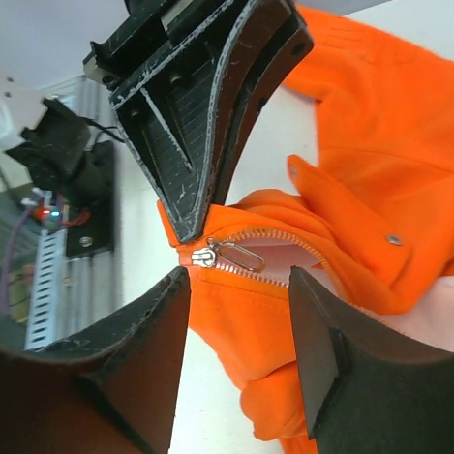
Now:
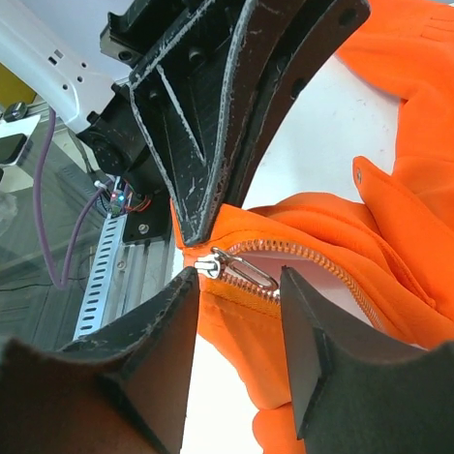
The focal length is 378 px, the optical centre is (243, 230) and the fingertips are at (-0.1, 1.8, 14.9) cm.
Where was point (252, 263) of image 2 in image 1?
[246, 248]
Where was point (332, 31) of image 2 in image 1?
[287, 60]
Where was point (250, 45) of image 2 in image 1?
[230, 73]
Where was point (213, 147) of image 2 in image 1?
[201, 157]
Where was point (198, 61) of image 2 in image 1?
[177, 84]
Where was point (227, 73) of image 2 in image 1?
[213, 95]
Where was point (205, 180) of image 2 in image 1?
[196, 185]
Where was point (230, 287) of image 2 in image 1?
[224, 273]
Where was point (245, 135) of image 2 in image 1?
[226, 145]
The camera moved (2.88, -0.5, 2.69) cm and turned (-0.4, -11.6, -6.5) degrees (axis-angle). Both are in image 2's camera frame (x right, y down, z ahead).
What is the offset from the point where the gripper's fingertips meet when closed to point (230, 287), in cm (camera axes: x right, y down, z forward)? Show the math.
In image 1: (224, 273)
Lens distortion: small
Corrected for the turn = (224, 273) rotated by (0.4, 11.6, 6.5) degrees = (296, 273)
Parallax in x = 296 − 230 = 66 px
Pixels from centre = 296 − 243 = 53 px
Depth = (focal length × move right − pixels from centre × move ahead) ÷ parallax = (378 × 2.88 − 53 × 2.69) ÷ 66 = (1088.64 − 142.57) ÷ 66 = 946.07 ÷ 66 = 14.3 cm
Right of the camera = (x − centre x) × depth ÷ focal length = (230 − 243) × 14.3 ÷ 378 = -0.5 cm
Down from the camera = (y − centre y) × depth ÷ focal length = (287 − 230) × 14.3 ÷ 378 = 2.2 cm
From the fingertips = (right, down, depth) − fingertips = (-0.5, 2.2, 14.3) − (-0.1, 1.8, 14.9) = (-0.4, 0.4, -0.6) cm
Between the fingers? yes
